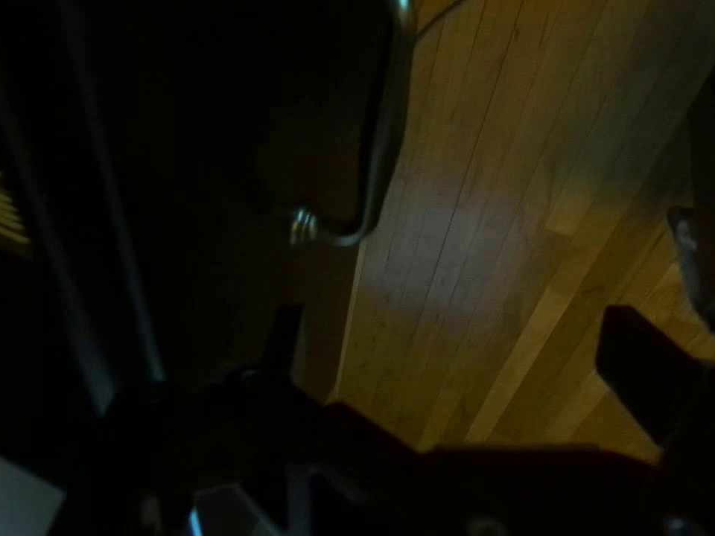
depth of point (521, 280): 127.6 cm
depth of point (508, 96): 103.2 cm
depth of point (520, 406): 155.7 cm
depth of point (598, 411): 144.9 cm
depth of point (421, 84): 108.7 cm
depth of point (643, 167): 100.7 cm
